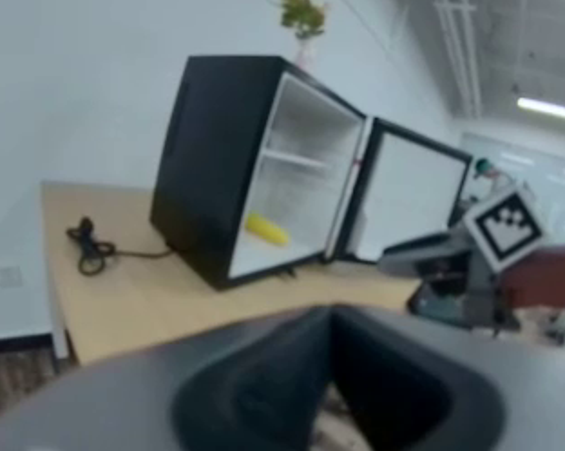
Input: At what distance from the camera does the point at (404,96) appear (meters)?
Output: Approximately 2.697 m
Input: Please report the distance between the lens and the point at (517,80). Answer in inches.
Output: Approximately 133.7 in
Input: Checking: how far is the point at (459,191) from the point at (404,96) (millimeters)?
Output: Approximately 2459 mm
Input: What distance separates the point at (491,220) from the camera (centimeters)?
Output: Approximately 21.4 cm
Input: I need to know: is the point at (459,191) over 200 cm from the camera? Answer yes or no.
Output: No
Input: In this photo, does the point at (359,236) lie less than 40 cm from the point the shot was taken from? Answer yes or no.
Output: No
